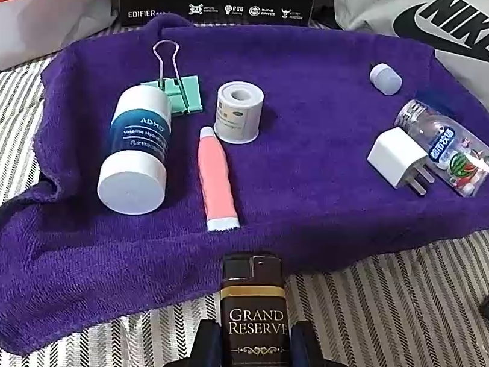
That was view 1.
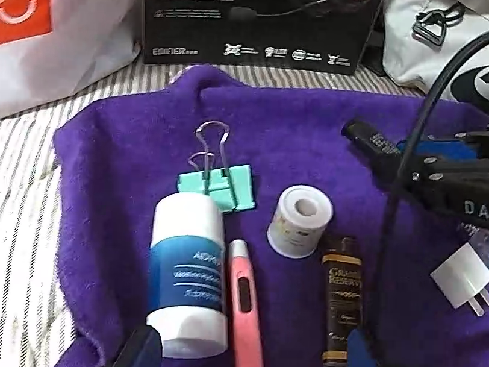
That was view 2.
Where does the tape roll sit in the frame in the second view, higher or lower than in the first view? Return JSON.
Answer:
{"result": "lower"}
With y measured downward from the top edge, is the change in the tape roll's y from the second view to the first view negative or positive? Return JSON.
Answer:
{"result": "negative"}
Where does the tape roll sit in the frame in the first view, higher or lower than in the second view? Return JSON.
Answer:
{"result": "higher"}
